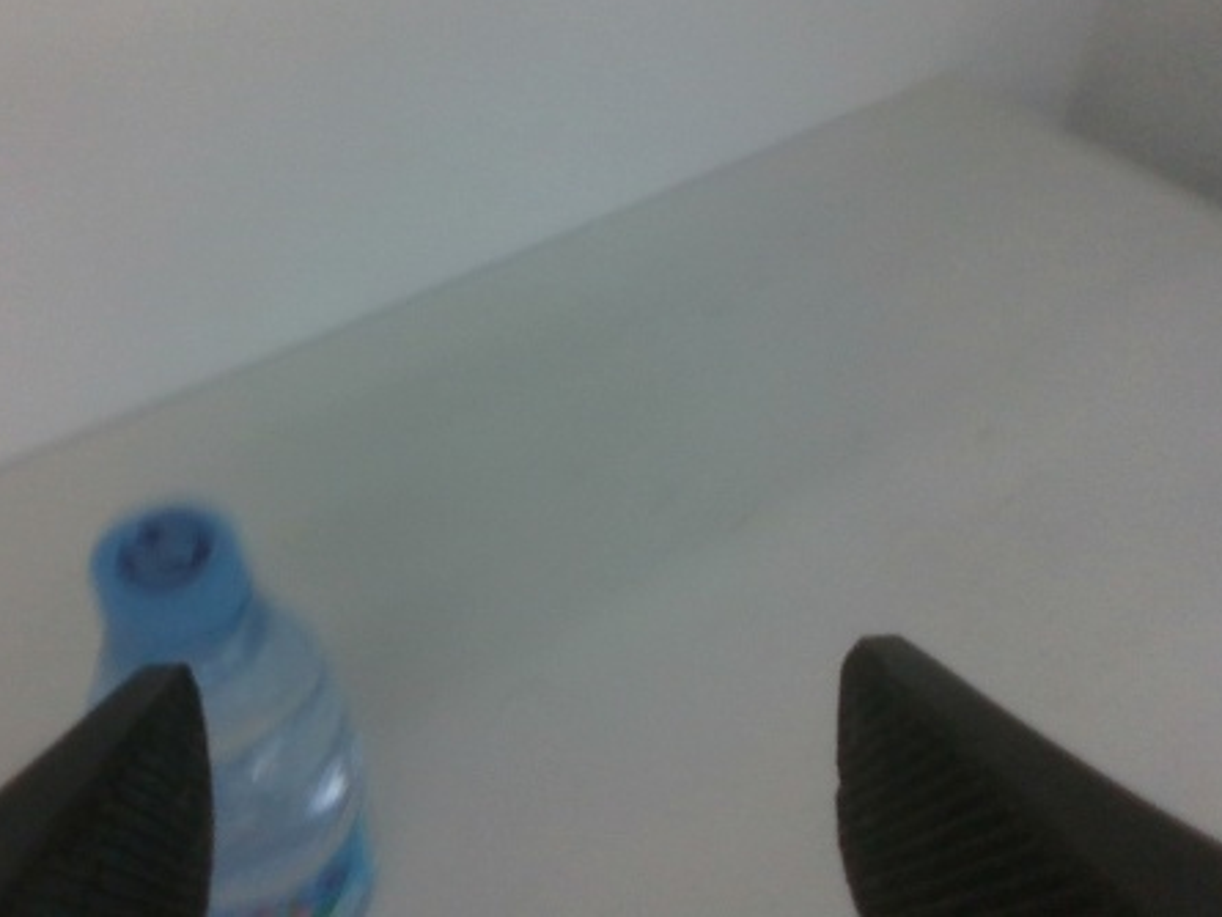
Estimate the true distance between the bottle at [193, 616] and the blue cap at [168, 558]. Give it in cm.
roughly 1.5 cm
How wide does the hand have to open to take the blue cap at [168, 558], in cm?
roughly 2.9 cm
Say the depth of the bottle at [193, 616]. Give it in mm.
roughly 261 mm
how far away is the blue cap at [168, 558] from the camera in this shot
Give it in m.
roughly 0.267 m
